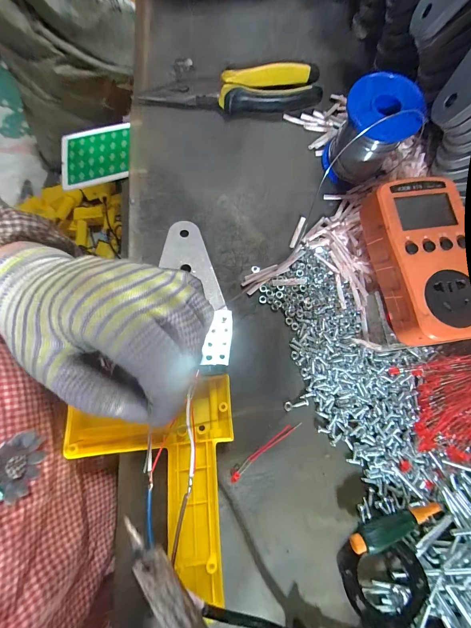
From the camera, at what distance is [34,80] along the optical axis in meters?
0.805

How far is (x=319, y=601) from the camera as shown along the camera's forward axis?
20.0 cm

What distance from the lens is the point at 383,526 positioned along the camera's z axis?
196 millimetres

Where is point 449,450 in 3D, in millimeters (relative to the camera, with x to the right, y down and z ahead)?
(172, 110, 215)

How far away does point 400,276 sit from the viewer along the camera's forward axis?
0.191 metres

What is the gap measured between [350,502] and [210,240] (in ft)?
0.827

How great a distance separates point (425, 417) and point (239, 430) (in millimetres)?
151

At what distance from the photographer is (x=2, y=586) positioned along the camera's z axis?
14.2cm

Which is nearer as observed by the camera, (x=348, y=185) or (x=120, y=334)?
(x=120, y=334)

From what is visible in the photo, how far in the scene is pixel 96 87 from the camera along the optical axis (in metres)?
0.777

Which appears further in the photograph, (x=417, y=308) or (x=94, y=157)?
(x=94, y=157)

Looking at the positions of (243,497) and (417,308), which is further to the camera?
(243,497)

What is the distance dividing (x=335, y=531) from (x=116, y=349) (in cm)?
22.8

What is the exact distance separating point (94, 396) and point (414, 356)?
243 millimetres

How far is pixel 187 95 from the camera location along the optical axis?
0.863 ft

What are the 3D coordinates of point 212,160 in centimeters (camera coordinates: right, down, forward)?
(-2.3, -15.1, 26.3)

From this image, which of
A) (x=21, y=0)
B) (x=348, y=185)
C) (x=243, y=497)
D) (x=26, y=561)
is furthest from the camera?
(x=21, y=0)

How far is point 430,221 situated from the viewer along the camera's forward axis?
19.4cm

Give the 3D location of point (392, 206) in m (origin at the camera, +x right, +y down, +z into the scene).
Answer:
(0.115, -0.079, 0.197)

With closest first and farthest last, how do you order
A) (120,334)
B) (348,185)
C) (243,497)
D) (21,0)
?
(120,334), (243,497), (348,185), (21,0)

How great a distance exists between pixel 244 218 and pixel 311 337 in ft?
0.420

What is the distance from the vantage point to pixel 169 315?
0.130 m

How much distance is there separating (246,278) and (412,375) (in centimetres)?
16.1
